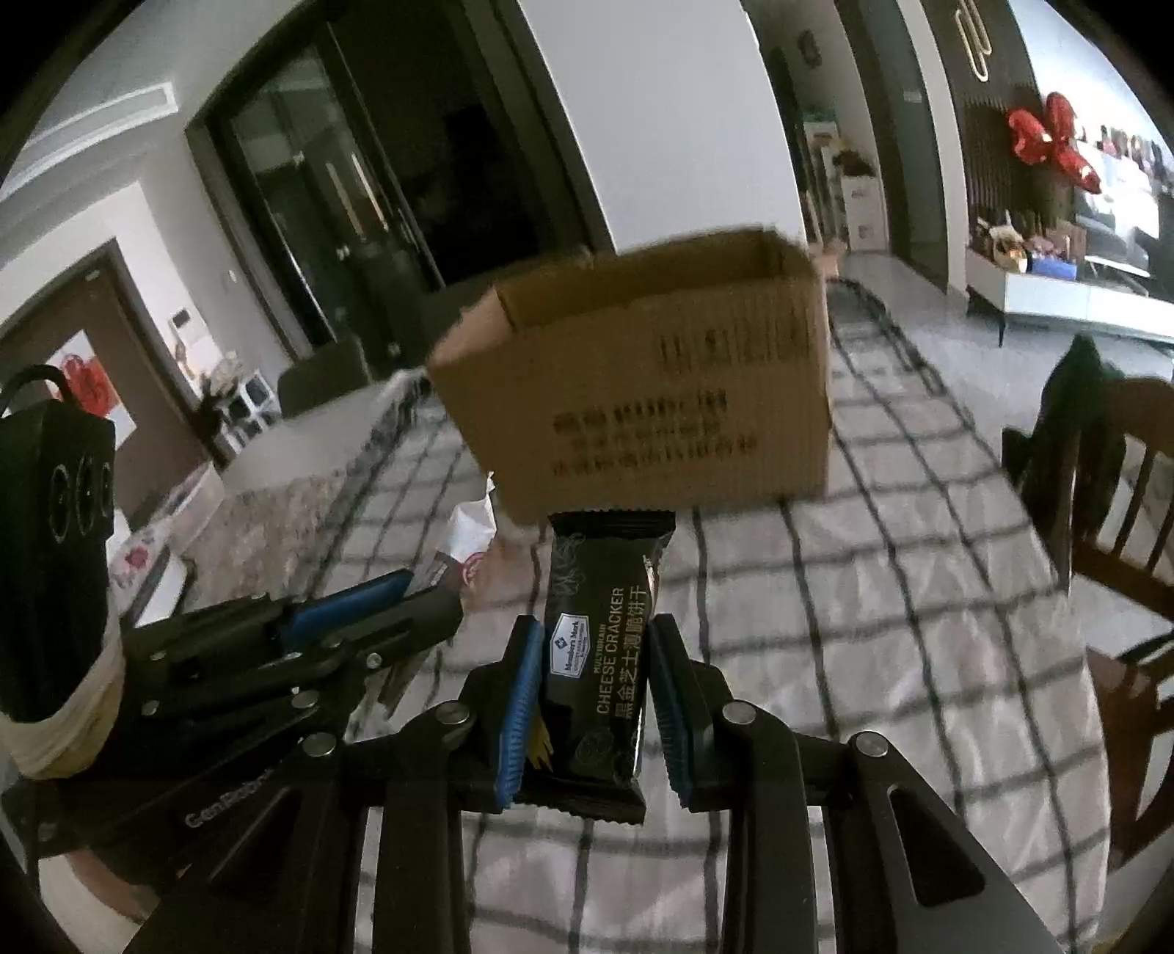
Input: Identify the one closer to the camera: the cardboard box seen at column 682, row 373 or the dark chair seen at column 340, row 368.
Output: cardboard box
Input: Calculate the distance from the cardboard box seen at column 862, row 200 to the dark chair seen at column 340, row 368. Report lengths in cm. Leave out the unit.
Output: 338.7
